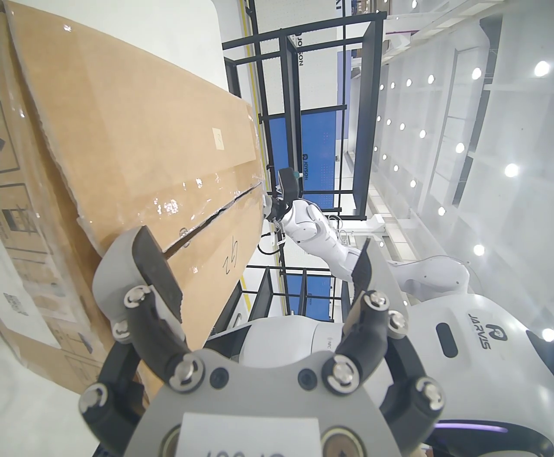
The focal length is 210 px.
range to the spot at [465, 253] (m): 3.841
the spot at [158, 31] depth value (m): 0.321
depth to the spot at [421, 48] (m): 4.022
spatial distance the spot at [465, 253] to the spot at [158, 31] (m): 5.470
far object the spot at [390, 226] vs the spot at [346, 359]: spot at [390, 226]
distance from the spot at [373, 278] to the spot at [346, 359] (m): 0.047
